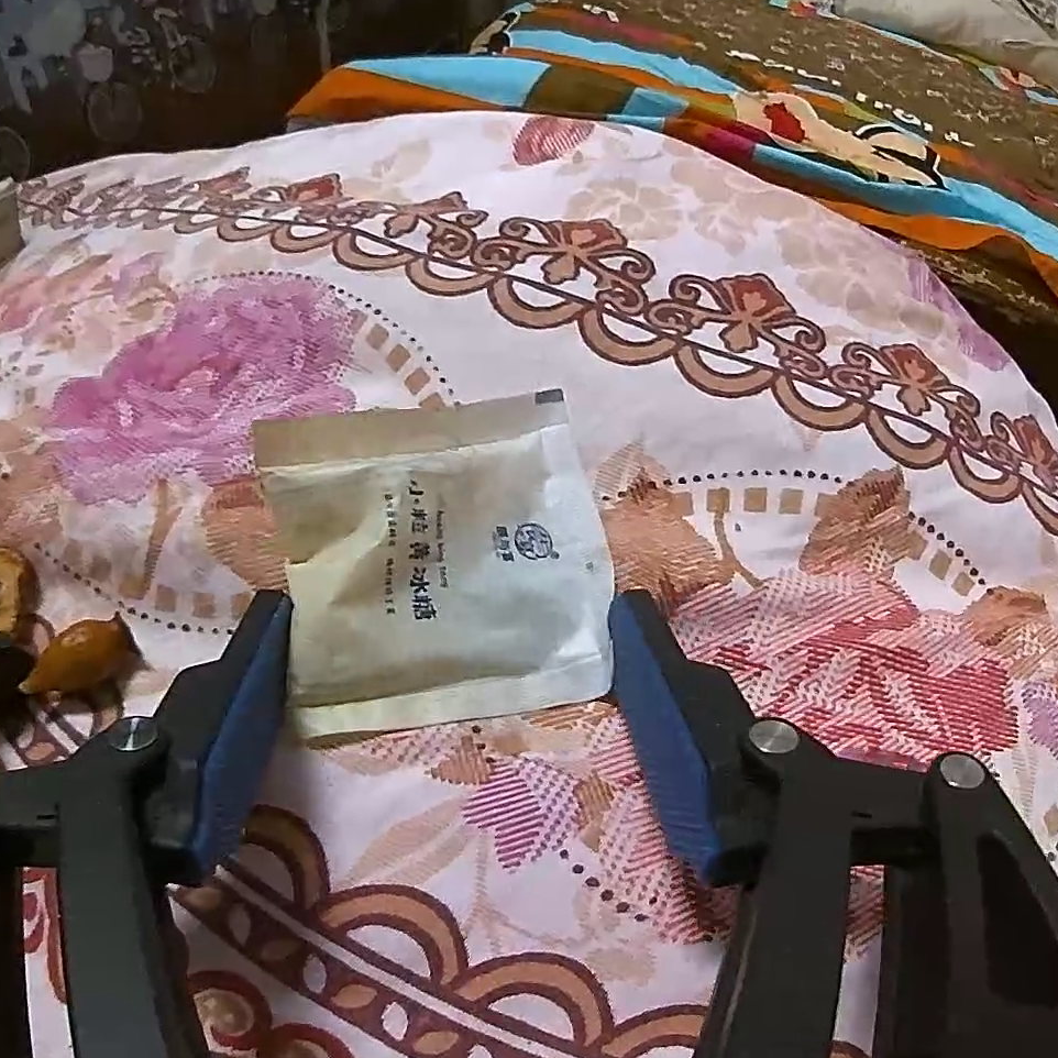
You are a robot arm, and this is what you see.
How wide is the pale paper packet seen at (447,551), so I know how far to open the claw? Give it in inches.
about 2.3 in
What's the depth of the pale paper packet seen at (447,551) in this frame? Give it in inches.
about 4.7 in
